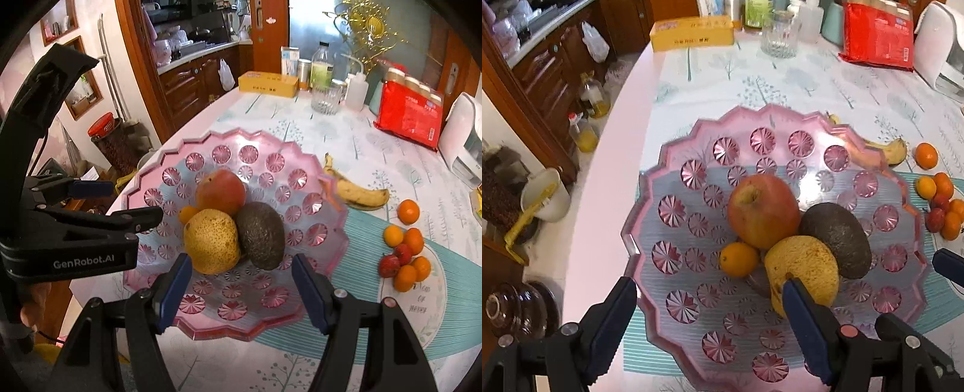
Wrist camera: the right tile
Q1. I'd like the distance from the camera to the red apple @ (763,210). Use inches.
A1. roughly 7.7 in

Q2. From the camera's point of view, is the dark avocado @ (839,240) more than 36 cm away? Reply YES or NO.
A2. NO

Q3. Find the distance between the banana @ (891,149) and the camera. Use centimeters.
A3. roughly 27.9 cm

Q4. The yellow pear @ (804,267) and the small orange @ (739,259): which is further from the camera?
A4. the small orange

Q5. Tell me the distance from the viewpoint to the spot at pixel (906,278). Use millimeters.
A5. roughly 167 mm

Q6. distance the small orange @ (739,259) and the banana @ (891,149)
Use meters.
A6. roughly 0.270 m

